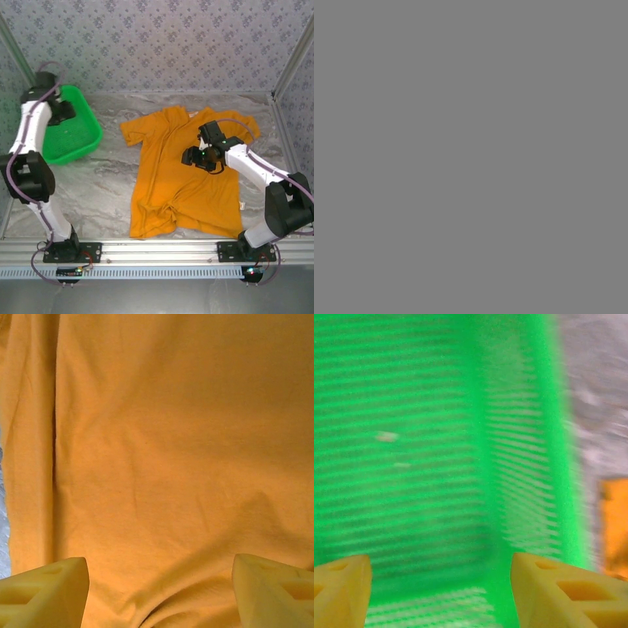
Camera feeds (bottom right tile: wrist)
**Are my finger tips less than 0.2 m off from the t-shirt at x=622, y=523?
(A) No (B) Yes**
A

